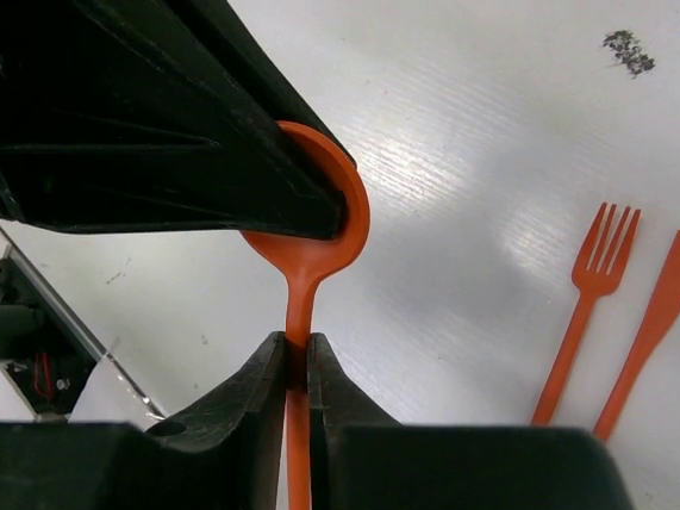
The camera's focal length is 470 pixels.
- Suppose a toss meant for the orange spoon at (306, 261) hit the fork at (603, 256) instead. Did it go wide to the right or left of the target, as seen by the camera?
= right
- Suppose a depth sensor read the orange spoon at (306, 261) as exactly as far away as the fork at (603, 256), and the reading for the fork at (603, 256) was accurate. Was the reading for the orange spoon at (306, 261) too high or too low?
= too high
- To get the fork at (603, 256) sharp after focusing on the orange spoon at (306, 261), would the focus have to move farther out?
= yes
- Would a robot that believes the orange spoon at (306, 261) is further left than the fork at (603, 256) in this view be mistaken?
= no
